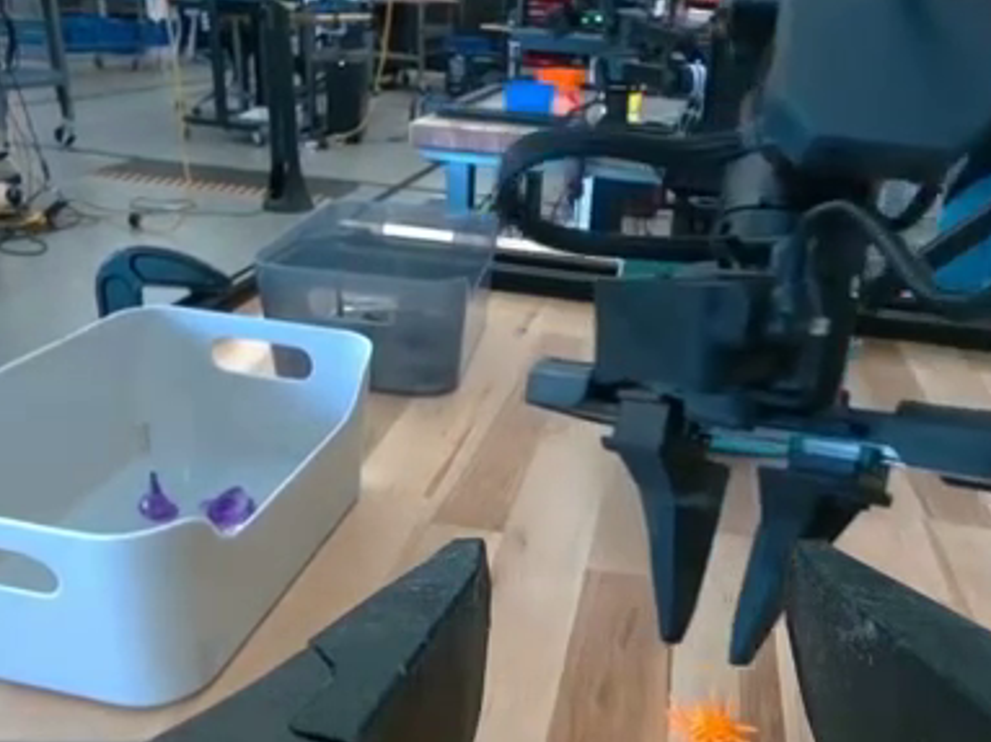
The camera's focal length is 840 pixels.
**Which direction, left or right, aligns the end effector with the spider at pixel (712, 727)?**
Right

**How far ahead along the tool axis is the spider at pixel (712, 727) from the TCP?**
16.7 cm

